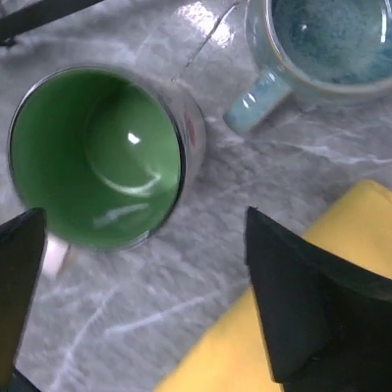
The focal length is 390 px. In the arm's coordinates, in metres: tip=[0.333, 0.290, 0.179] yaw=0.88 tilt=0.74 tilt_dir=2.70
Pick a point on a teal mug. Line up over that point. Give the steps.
Teal mug: pixel (351, 18)
Where the gripper would land: (169, 189)
Gap right in the image ≈ 0.102 m
Gap up in the image ≈ 0.100 m
Image right, in the arm's axes = (cos(yaw), sin(yaw)) = (cos(0.88), sin(0.88)) = (0.637, 0.771)
Image up, in the arm's axes = (-sin(yaw), cos(yaw)) = (-0.771, 0.637)
Move = gap right · image right + gap up · image up = 0.102 · (0.637, 0.771) + 0.100 · (-0.771, 0.637) = (-0.012, 0.142) m
Goal = tip + move = (0.333, 0.290) + (-0.012, 0.142) = (0.321, 0.432) m
Length of the move = √((-0.012)² + 0.142²) = 0.143 m
Lined up before moving (within 0.02 m)? 0.143 ≥ 0.02, so no
